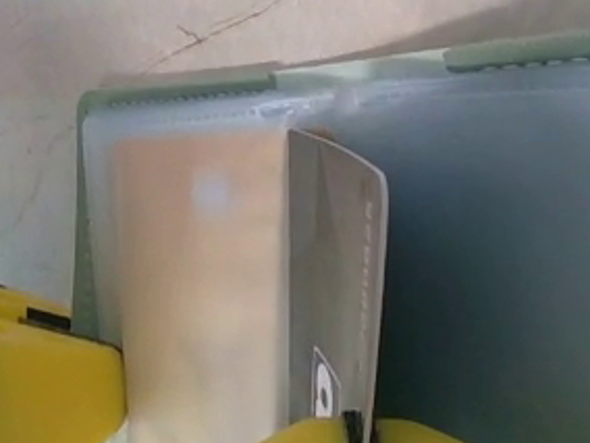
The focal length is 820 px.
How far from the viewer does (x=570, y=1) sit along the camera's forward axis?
97 millimetres

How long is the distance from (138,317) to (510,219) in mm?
83

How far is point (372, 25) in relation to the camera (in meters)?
0.121

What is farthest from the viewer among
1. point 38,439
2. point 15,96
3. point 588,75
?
point 15,96

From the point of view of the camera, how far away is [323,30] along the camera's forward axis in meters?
0.129

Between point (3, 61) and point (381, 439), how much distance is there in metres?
0.169

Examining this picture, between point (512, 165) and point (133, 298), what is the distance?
85 millimetres

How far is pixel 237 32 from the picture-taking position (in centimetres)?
14.4

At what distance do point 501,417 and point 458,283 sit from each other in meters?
0.018

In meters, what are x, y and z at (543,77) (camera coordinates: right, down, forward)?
(0.029, -0.017, 0.094)

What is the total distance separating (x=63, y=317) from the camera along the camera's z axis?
0.179 metres

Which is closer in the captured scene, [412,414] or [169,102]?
[412,414]

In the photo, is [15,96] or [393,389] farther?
[15,96]

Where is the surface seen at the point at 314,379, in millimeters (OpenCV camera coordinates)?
(3, 22, 117)

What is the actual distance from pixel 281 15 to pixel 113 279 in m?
0.063

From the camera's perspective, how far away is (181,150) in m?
0.142

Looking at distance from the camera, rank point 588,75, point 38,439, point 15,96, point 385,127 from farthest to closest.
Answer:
point 15,96, point 38,439, point 385,127, point 588,75

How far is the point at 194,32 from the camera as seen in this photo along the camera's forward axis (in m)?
0.154

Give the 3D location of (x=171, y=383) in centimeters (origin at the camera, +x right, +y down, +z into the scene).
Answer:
(-2.2, 2.9, 15.3)

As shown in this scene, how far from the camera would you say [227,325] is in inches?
5.49

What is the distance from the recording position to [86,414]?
154 mm

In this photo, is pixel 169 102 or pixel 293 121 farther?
pixel 169 102
